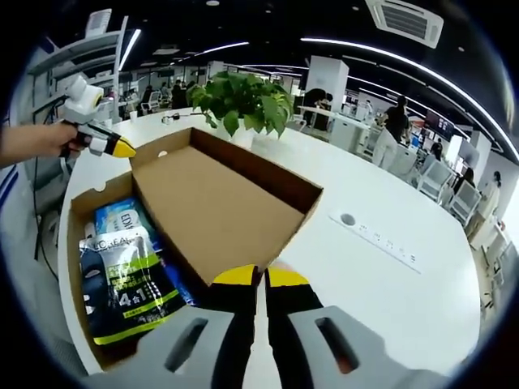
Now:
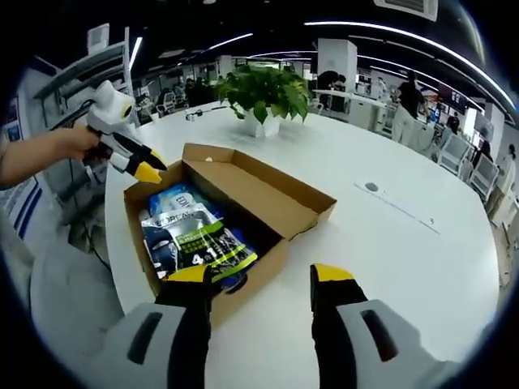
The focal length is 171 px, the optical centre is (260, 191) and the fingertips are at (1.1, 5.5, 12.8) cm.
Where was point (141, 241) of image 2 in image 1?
[77, 264]
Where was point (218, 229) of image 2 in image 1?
[153, 265]
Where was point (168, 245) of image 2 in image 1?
[99, 276]
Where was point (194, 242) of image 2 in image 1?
[125, 278]
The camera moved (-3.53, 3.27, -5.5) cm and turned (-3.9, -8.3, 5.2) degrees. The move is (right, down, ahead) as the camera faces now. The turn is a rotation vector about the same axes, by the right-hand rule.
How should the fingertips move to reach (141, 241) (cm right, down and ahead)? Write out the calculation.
Same point in image 1: (77, 264)
Lens distortion: too large to triangulate
Depth ≈ 20.8 cm
Right of the camera ≈ -18.2 cm
Down from the camera ≈ 7.8 cm
From the fingertips = (right, down, depth) − fingertips = (-18.2, 7.8, 20.8) − (1.1, 5.5, 12.8) = (-19.3, 2.3, 8.0) cm
Between the fingers? no
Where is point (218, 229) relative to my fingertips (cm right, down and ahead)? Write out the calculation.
Same point in image 1: (153, 265)
Lens distortion: too large to triangulate
Depth ≈ 24.1 cm
Right of the camera ≈ -6.1 cm
Down from the camera ≈ 5.6 cm
From the fingertips = (right, down, depth) − fingertips = (-6.1, 5.6, 24.1) − (1.1, 5.5, 12.8) = (-7.2, 0.1, 11.3) cm
Between the fingers? no
